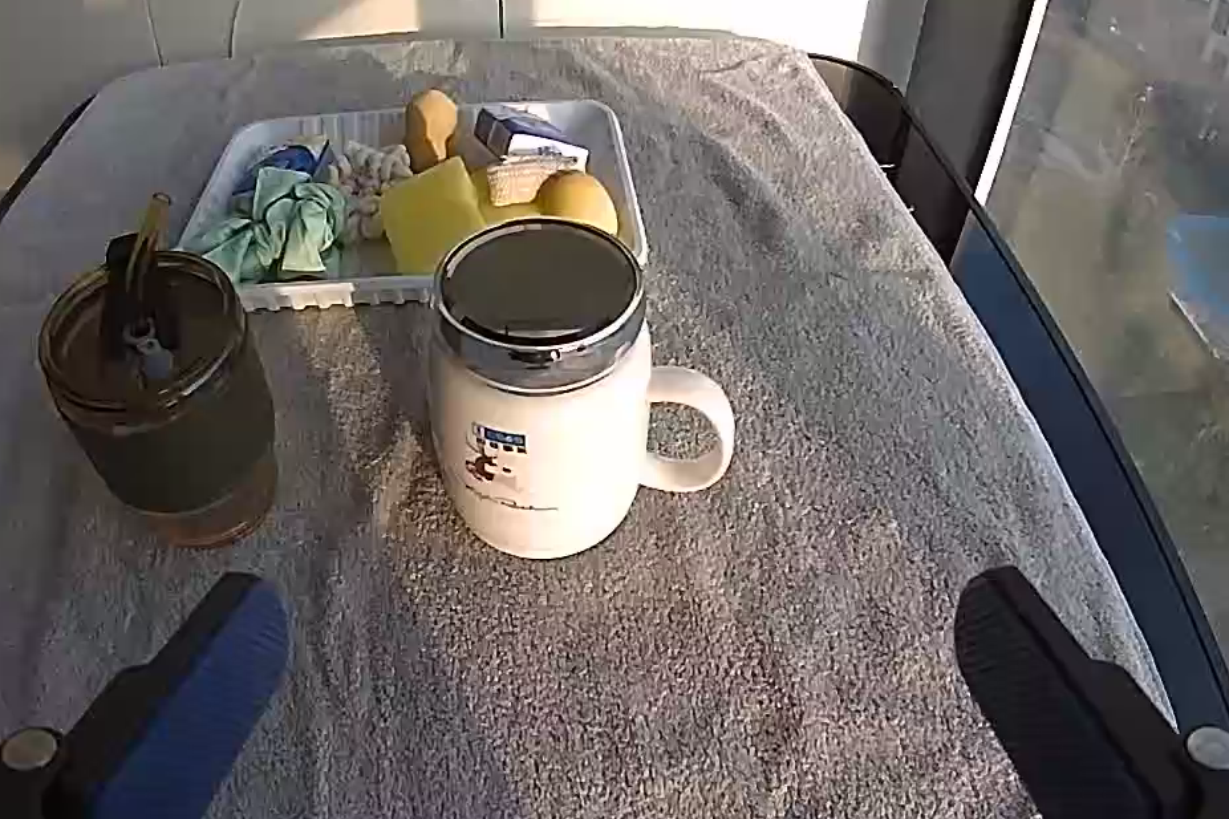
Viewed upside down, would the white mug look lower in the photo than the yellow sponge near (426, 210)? no
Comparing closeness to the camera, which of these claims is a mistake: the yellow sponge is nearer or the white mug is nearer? the yellow sponge is nearer
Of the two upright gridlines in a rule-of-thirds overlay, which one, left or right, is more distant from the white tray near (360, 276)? right
